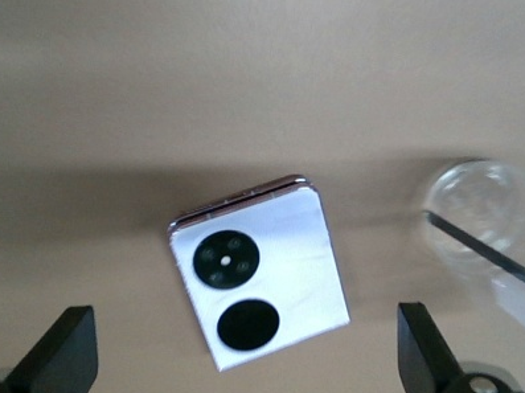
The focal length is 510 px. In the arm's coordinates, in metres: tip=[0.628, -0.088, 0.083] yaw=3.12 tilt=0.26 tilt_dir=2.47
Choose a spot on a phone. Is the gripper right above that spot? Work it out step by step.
Phone: at (253, 250)
Spot straight below the gripper: (220, 209)
Gap right in the image ≈ 0.013 m
Gap up in the image ≈ -0.022 m
Image right, in the arm's axes = (cos(yaw), sin(yaw)) = (cos(3.12), sin(3.12)) = (-1.000, 0.022)
Image up, in the arm's axes = (-sin(yaw), cos(yaw)) = (-0.022, -1.000)
Move = gap right × image right + gap up × image up = 0.013 × (-1.000, 0.022) + (-0.022) × (-0.022, -1.000) = (-0.013, 0.022) m
Goal = tip + move = (0.628, -0.088) + (-0.013, 0.022) = (0.615, -0.066) m
Length of the move = √((-0.013)² + 0.022²) = 0.026 m
Lined up (within 0.02 m)? 0.026 ≥ 0.02, so no
